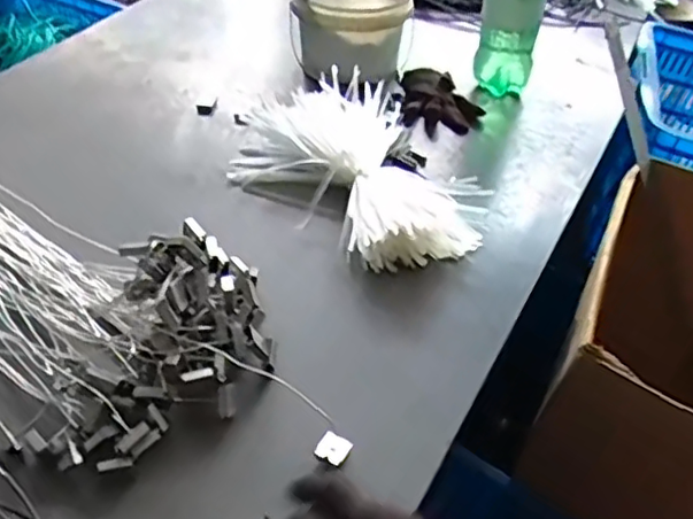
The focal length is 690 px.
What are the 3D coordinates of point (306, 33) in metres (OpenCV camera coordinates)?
(-0.074, -0.415, 1.273)

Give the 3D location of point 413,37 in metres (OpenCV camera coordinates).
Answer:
(0.132, -0.440, 1.368)

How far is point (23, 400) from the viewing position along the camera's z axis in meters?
0.725

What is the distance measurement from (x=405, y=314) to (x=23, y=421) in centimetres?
44.4

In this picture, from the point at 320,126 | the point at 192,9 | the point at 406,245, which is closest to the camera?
the point at 406,245

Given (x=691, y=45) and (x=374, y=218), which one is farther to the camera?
(x=691, y=45)

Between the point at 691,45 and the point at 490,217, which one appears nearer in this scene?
the point at 490,217

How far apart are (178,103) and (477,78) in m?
0.557

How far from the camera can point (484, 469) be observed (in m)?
1.043

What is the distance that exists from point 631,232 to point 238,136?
67.8cm

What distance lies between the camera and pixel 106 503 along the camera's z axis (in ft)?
2.143

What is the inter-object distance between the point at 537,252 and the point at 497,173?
0.590 ft

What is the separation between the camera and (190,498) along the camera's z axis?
26.46 inches

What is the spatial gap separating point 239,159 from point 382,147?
227 mm

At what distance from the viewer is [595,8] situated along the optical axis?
1.738 m

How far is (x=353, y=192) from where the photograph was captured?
3.253ft

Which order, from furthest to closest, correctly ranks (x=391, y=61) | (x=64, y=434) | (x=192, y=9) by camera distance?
1. (x=192, y=9)
2. (x=391, y=61)
3. (x=64, y=434)

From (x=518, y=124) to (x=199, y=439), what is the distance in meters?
0.853

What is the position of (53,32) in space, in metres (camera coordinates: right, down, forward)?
(-0.755, -0.585, 1.782)

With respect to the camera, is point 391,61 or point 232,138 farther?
point 391,61

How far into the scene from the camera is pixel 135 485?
2.189 feet

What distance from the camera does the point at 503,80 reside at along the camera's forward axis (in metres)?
1.298

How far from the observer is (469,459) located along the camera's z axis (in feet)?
3.417
